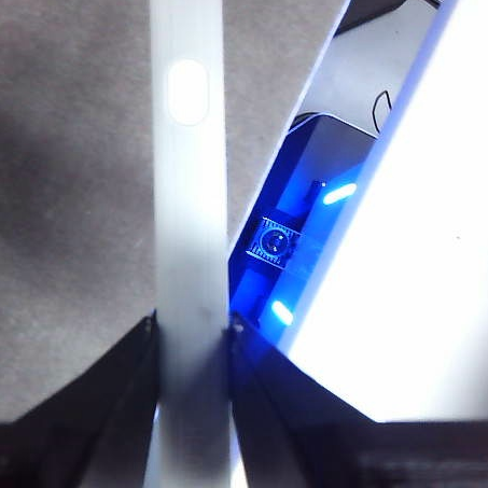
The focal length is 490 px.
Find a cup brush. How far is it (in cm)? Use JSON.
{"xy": [186, 187], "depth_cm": 11.6}
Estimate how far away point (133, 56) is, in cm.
24.4
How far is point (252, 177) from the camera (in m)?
0.25
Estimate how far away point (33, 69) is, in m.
0.24
